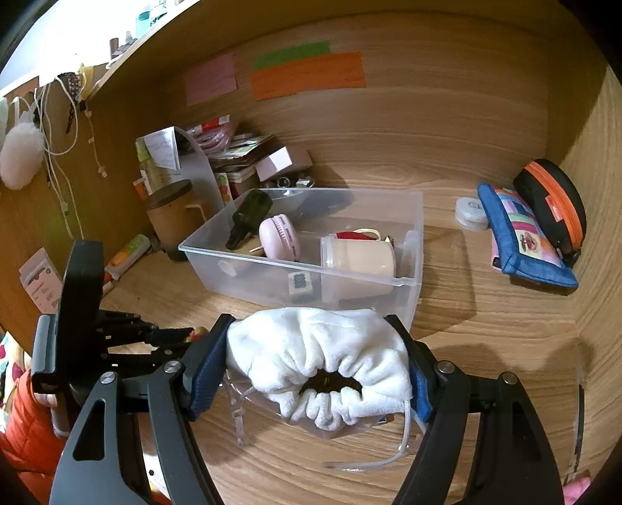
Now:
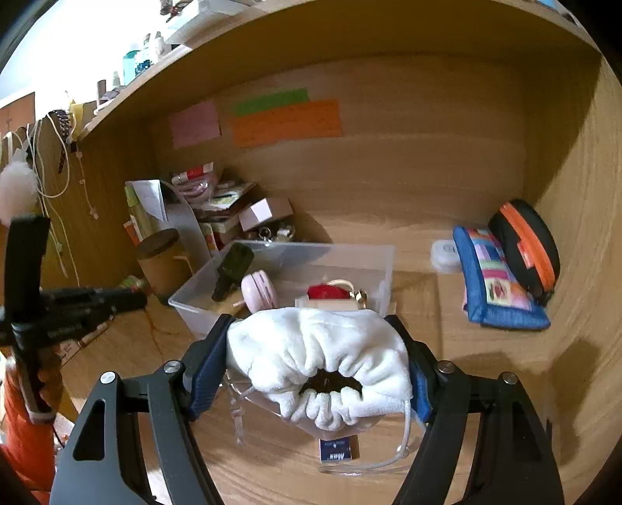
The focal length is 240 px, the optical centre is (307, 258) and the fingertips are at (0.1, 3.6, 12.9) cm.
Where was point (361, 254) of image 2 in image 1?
[388, 201]
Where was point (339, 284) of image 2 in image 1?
[364, 232]
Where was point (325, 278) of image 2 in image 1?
[349, 227]
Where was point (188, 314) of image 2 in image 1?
[200, 259]
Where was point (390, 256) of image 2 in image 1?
[420, 202]
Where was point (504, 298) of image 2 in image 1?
[535, 251]
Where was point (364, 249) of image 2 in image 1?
[392, 196]
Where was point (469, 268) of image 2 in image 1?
[497, 221]
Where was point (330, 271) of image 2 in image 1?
[354, 221]
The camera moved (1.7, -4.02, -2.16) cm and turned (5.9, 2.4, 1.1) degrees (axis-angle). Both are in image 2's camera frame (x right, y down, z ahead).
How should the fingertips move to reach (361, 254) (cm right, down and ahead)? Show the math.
Match in image 1: (388, 201)
Lens distortion: too large to triangulate
Estimated depth ≈ 31.6 cm
Right of the camera = (x − centre x) × depth / focal length = (361 − 307) × 31.6 / 240 = 7.1 cm
Down from the camera = (y − centre y) × depth / focal length = (254 − 258) × 31.6 / 240 = -0.5 cm
From the fingertips = (right, down, depth) − fingertips = (7.1, -0.5, 31.6) − (0.1, 3.6, 12.9) = (7.0, -4.1, 18.7) cm
If I closed now, would that point be between the fingertips? no
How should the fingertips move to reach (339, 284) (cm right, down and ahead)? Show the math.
Match in image 1: (364, 232)
Lens distortion: small
Corrected for the turn = (364, 232) rotated by (-5.9, -2.4, -1.1) degrees = (353, 256)
Disparity in y = 256 − 284 = -28 px
Pixels from centre = 256 − 258 = -2 px
Depth = (focal length × move down − pixels from centre × move ahead) / disparity = (240 × (-4.02) − (-2) × (-2.16)) / (-28) = (-964.8 − 4.32) / (-28) = -969.12 / (-28) = 34.6 cm
Right of the camera = (x − centre x) × depth / focal length = (339 − 307) × 34.6 / 240 = 4.6 cm
Down from the camera = (y − centre y) × depth / focal length = (284 − 258) × 34.6 / 240 = 3.7 cm
From the fingertips = (right, down, depth) − fingertips = (4.6, 3.7, 34.6) − (0.1, 3.6, 12.9) = (4.5, 0.1, 21.7) cm
If I closed now, would that point be between the fingertips? no
